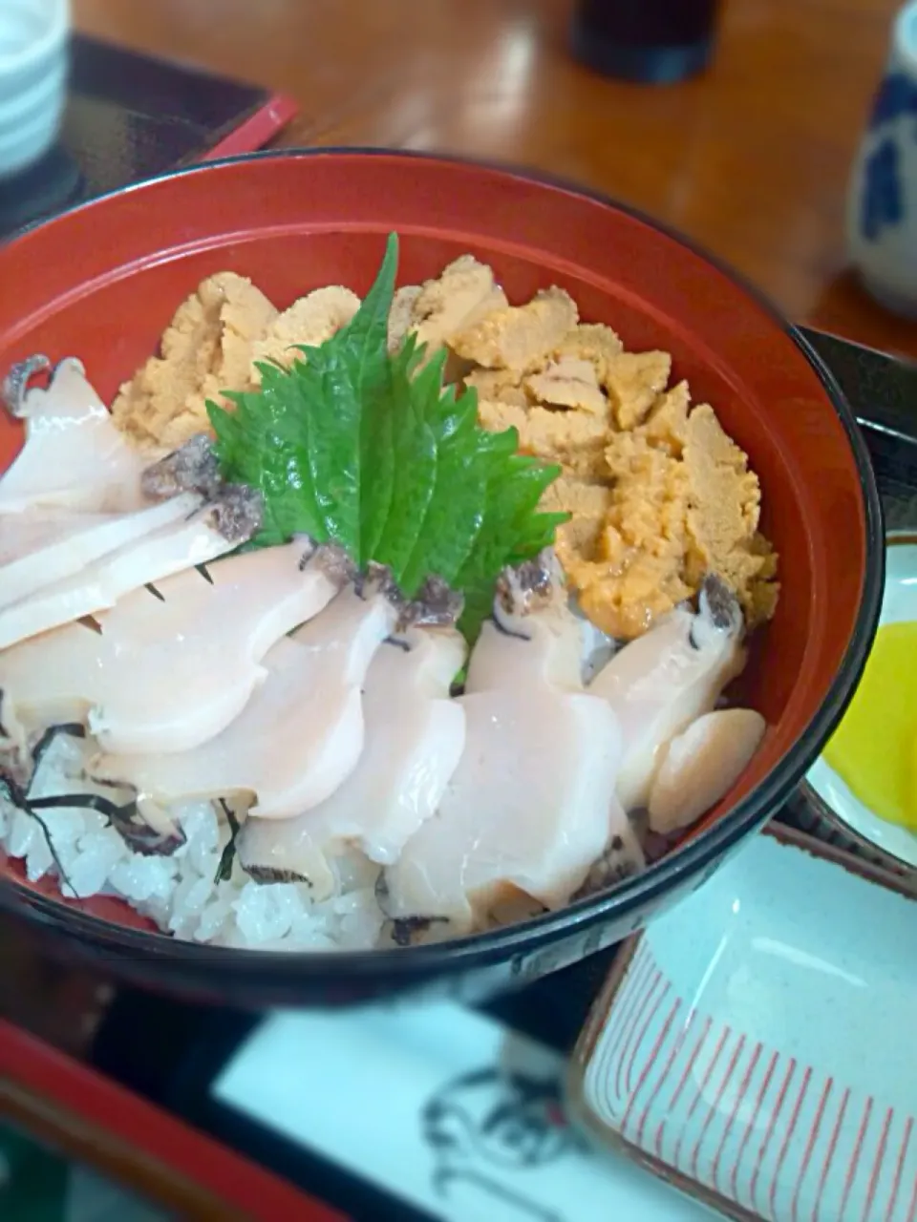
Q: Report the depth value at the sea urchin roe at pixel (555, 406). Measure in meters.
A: 0.285
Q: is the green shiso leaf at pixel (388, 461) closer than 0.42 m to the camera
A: yes
